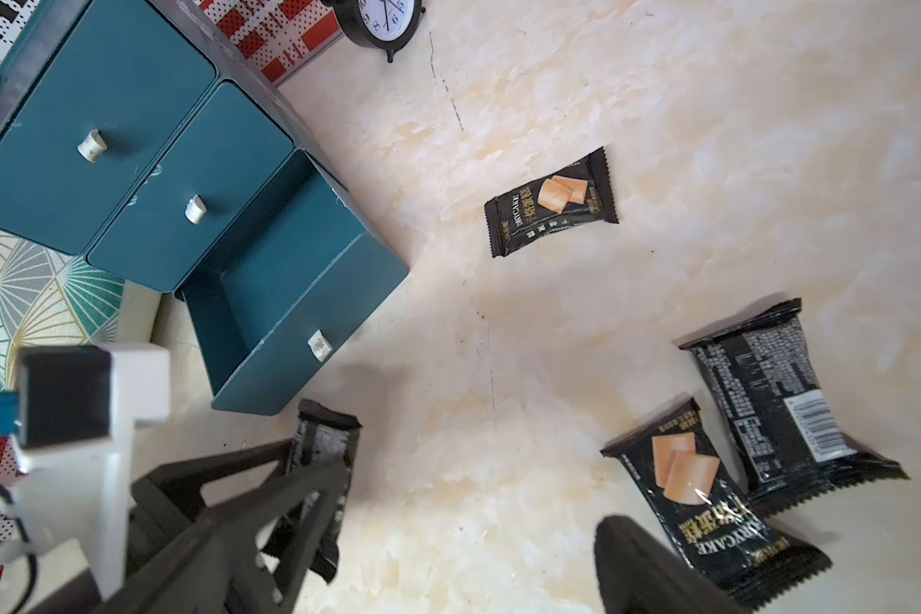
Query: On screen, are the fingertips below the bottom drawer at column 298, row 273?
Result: yes
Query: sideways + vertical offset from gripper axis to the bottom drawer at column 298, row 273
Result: left: 11.3 centimetres, down: 4.9 centimetres
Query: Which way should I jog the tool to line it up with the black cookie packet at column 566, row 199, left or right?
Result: right
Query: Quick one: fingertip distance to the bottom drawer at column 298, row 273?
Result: 34.7 centimetres
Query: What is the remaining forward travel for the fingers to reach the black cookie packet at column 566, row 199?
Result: 21.2 centimetres
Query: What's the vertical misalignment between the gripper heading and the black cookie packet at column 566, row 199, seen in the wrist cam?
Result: up: 4.0 centimetres
